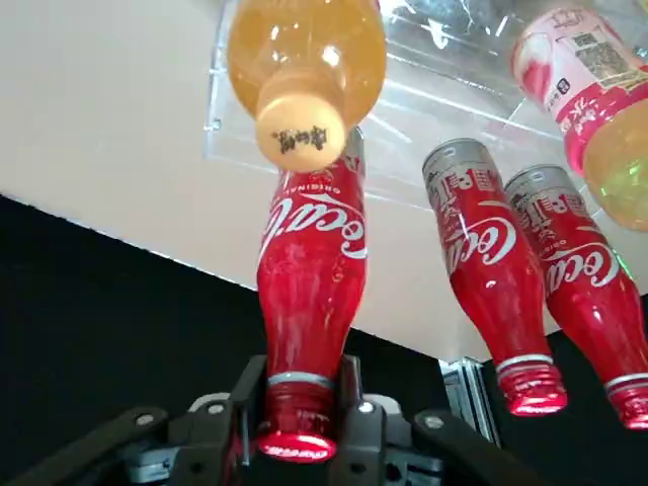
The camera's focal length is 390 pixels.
distance from camera to the surface at (169,343) (centimeters)? Answer in JSON.
Answer:
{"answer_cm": 58.5}
what depth is the surface at (25,186) at
I need it in centimeters. Answer in JSON.
Answer:
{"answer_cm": 52.3}
Estimate how far the surface at (167,63) lies from the surface at (25,186) in the physical scene. I need it in centimeters. Answer in JSON.
Answer:
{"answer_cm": 29.2}
In terms of distance from the camera, by what margin does the surface at (24,289) exceed the surface at (167,63) (centimeters)? Answer in JSON.
Answer:
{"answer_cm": 11.9}
How far off is the surface at (277,256) from whoever took this picture (centimeters)? Answer in JSON.
Answer:
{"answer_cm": 15.8}
